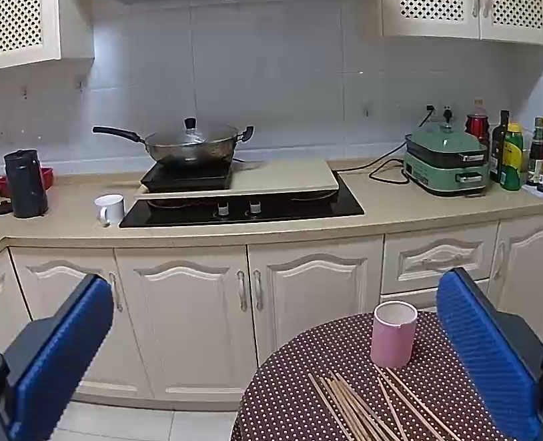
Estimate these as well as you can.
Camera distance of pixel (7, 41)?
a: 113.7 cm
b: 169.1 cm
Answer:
a
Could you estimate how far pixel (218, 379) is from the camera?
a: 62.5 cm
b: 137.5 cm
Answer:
b
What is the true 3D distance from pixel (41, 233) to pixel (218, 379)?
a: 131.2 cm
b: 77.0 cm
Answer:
b
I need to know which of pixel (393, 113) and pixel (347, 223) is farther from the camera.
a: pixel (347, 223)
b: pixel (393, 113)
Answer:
b
